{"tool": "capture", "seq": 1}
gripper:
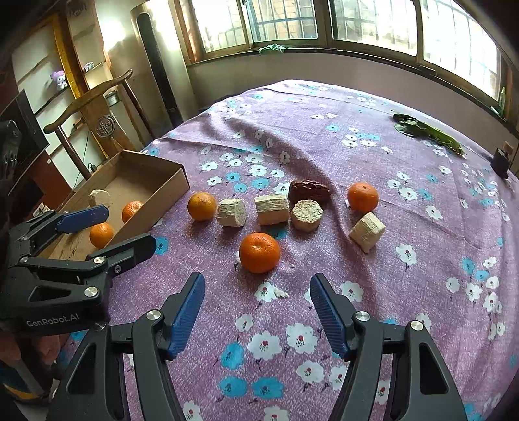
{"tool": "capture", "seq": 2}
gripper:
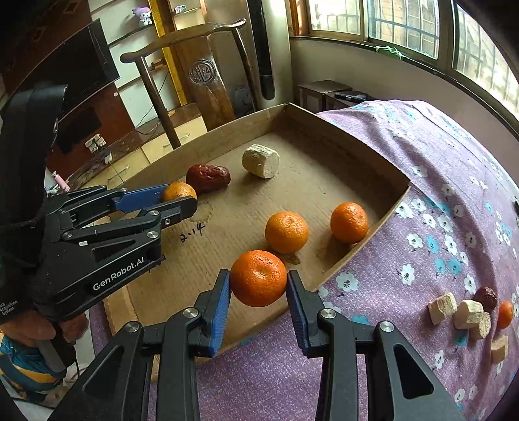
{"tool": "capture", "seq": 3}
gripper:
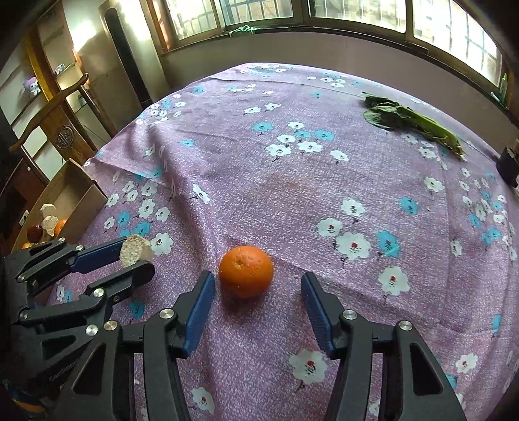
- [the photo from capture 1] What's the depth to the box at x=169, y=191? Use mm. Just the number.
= 231
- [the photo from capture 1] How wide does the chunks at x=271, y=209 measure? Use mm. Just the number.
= 31
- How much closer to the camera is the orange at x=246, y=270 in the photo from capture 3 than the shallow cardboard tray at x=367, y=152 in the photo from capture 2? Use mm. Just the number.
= 76
